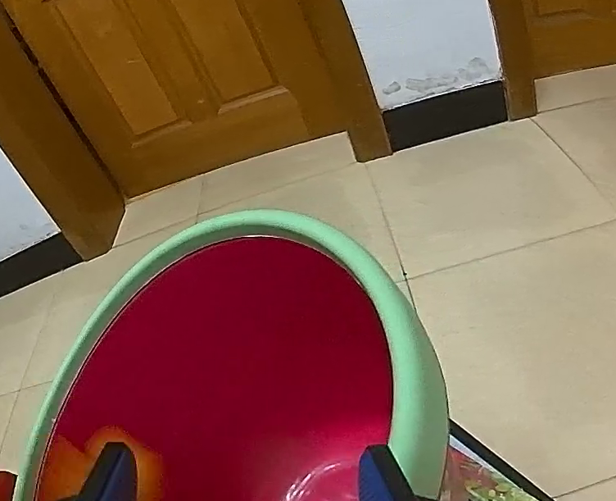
Operator: How far away does the point at column 211, row 311 sit from the point where this was shot? (Unit: centimeters) Round it. Just the number.
Robot: 32
Operator: Distance from camera: which is greater, the point at column 110, row 469 or the point at column 433, row 101?
Robot: point at column 433, row 101
Operator: How far is the point at column 386, row 93 from where the picture was taken? (Unit: centimeters) Round it. Just the number.
Robot: 126
Operator: Find the distance between the point at column 319, row 226 and the camera. (Unit: centimeters) Round it. Just the number.
Robot: 24
